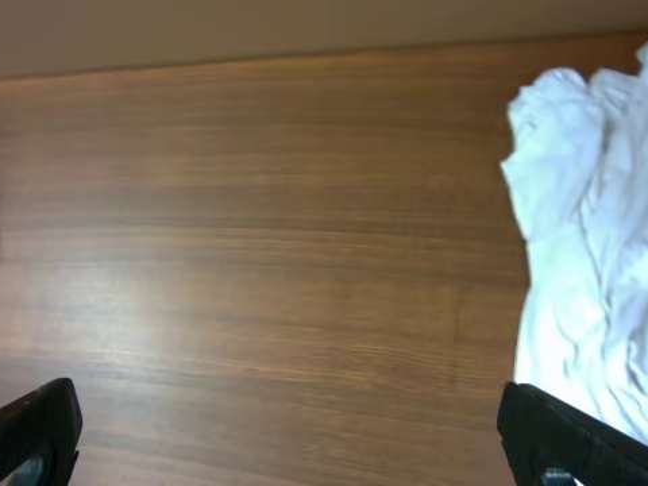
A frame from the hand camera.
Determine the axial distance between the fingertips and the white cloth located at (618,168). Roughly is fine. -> 0.33 metres in the pointing direction.
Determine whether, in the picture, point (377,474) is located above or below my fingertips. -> In the picture, point (377,474) is below the fingertips.
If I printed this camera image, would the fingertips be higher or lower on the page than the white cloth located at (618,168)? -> The fingertips are lower in the camera image.
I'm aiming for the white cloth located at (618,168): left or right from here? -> Right, that's it.
